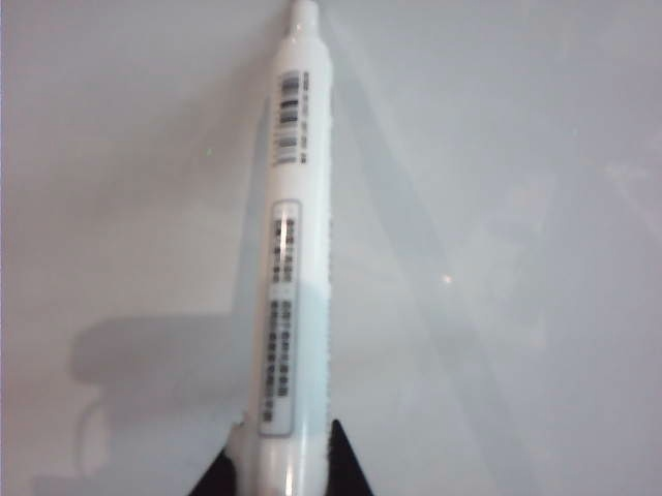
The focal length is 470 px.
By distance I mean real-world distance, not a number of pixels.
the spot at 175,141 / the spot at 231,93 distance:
1.5 inches
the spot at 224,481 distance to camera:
3.1 inches
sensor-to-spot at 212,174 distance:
9.6 inches
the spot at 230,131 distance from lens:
9.5 inches
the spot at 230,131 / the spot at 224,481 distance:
7.6 inches
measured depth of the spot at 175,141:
9.6 inches
